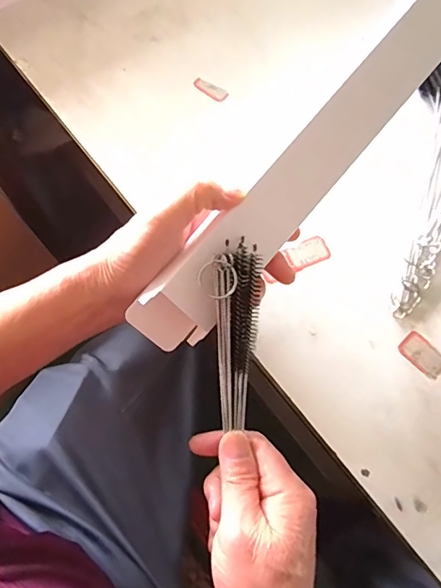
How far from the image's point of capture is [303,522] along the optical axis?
0.276m

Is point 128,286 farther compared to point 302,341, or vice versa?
point 302,341

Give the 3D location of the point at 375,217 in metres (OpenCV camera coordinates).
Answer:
(0.132, -0.067, 0.395)

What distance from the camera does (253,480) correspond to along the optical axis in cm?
29.3

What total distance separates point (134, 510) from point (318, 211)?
329 millimetres

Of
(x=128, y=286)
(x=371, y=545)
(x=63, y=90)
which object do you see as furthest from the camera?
(x=371, y=545)

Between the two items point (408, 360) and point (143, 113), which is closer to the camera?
point (408, 360)

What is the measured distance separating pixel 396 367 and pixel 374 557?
39.3 cm

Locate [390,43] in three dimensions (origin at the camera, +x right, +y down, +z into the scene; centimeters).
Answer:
(11.5, -17.1, 31.0)

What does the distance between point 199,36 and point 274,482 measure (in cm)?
41.4

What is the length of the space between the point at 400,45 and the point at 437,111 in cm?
12.4

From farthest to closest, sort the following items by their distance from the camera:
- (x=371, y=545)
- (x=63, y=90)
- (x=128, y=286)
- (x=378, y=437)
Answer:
(x=371, y=545), (x=63, y=90), (x=378, y=437), (x=128, y=286)

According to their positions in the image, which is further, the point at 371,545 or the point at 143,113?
the point at 371,545

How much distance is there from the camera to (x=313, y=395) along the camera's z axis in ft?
1.168

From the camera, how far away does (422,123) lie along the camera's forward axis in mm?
415

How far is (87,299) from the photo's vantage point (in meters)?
0.296

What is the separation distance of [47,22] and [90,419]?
407 millimetres

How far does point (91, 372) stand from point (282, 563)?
27.9cm

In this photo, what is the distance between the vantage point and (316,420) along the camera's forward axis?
35.1cm

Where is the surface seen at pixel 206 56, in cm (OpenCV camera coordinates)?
(-1.5, -23.6, 43.4)

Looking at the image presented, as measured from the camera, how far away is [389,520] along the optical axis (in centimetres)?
33.2

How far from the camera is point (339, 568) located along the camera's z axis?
64.6 cm

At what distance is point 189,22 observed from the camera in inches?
17.53
